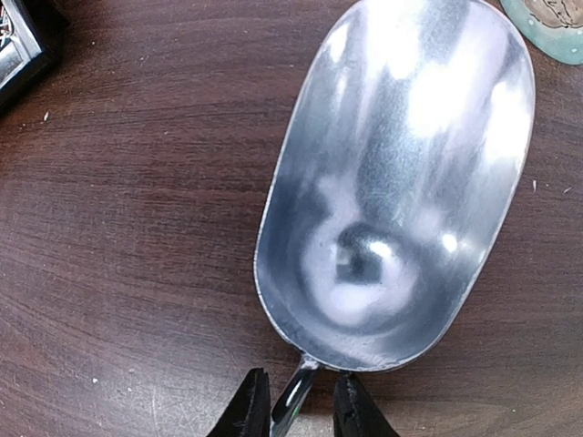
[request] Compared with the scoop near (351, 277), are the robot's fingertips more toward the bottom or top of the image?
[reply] Bottom
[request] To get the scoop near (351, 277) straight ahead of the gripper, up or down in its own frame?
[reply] Up
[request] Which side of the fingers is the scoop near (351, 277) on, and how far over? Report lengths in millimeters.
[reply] Right 14 mm
